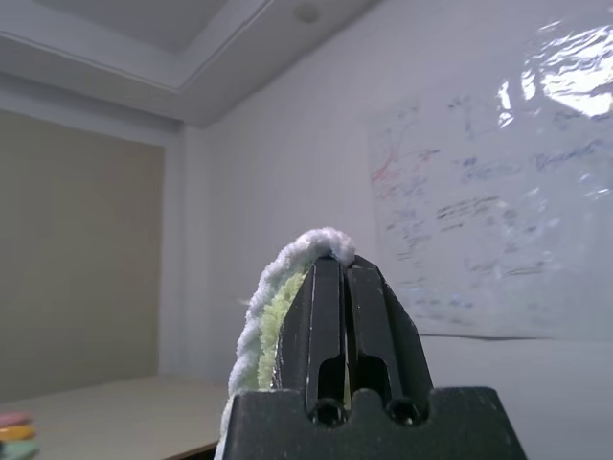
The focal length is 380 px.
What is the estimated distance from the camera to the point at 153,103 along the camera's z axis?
2.52 meters

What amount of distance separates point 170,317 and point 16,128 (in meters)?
1.47

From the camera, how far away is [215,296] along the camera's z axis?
265.8cm

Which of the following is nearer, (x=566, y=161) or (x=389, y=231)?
(x=566, y=161)

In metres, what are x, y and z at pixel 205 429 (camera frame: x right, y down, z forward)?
(-0.316, 0.662, 1.255)

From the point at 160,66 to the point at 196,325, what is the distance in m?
1.73

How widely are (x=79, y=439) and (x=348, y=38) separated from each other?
201.0cm

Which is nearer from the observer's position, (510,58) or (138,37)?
(510,58)

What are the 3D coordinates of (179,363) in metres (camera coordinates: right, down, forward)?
(-0.825, 0.903, 2.576)

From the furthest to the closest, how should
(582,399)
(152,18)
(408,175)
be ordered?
(152,18)
(408,175)
(582,399)

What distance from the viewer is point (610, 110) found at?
1.09 m

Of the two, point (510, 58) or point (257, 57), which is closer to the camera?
point (510, 58)

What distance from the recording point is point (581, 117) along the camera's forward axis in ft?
3.74

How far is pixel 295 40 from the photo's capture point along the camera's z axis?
6.678ft

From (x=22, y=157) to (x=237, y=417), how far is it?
268.5 cm

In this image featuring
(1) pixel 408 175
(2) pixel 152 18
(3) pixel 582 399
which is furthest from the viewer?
(2) pixel 152 18

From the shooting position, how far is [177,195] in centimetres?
279.1

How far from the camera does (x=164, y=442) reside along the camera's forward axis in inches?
45.27

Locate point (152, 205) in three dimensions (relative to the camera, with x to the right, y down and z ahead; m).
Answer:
(-1.038, -0.184, 2.653)

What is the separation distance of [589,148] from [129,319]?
2485 mm

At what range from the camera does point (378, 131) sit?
169.5cm

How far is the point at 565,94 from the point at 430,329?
0.91 m

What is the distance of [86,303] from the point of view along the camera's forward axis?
225.9 cm
